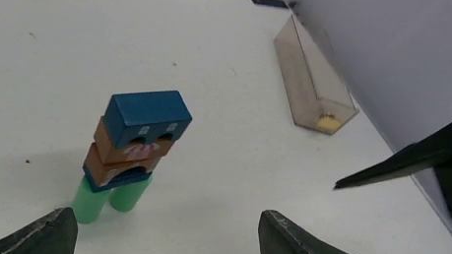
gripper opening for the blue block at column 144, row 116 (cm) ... 3.9
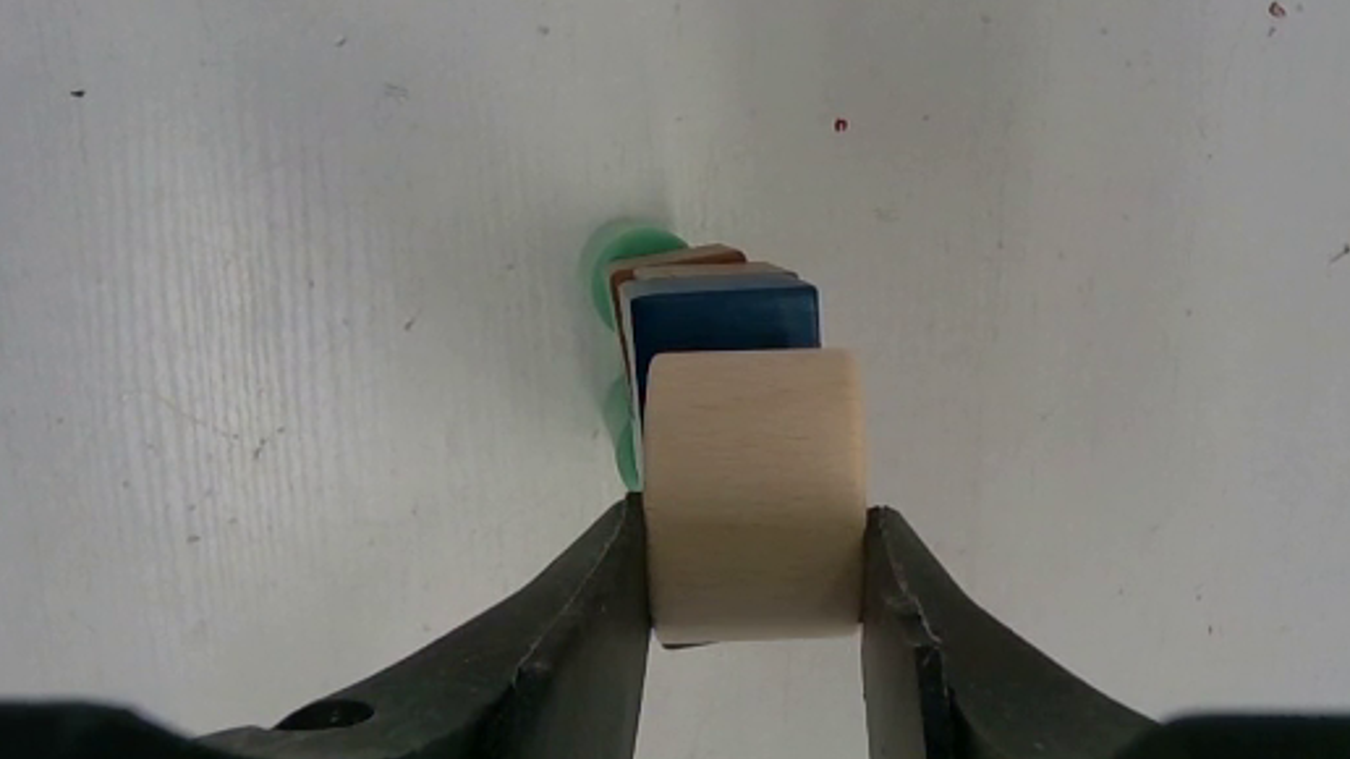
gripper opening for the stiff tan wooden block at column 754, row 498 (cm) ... 3.0
